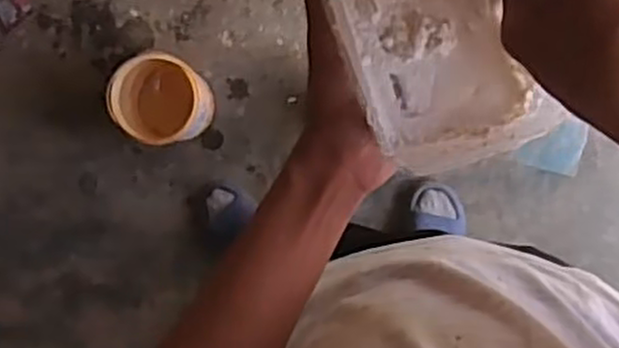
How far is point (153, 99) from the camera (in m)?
1.354
